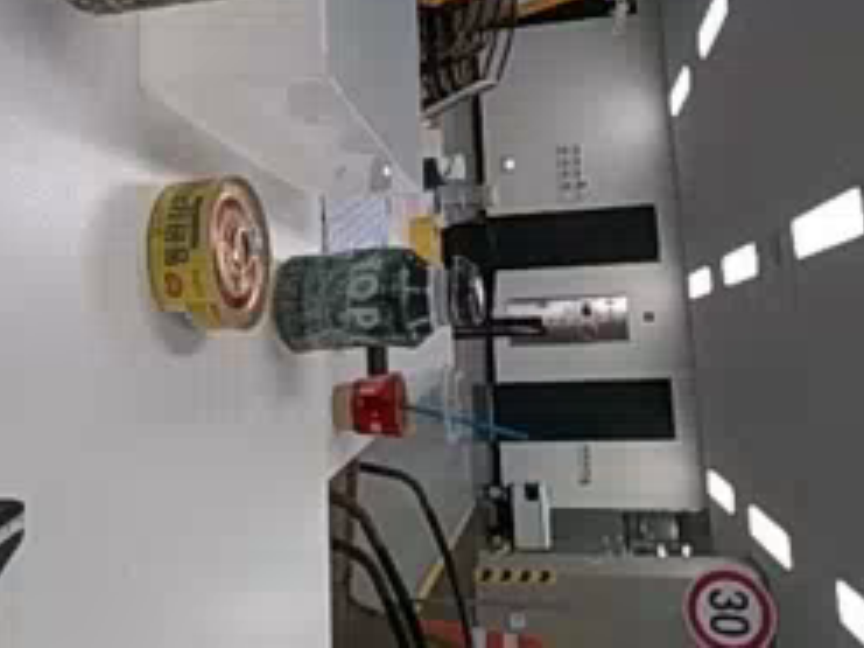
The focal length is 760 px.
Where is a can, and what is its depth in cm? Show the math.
Pixel: (208, 225)
Opposite edges: (209, 180), (209, 327)
Apparent size = 327 - 180 = 147 px
Actual size: about 9.5 cm
Depth = focal length * actual size / apparent size = 760 * 9.5 / 147 = 49.1 cm
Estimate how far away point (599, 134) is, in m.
11.35
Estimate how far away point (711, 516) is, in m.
9.90
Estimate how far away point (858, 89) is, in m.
4.38
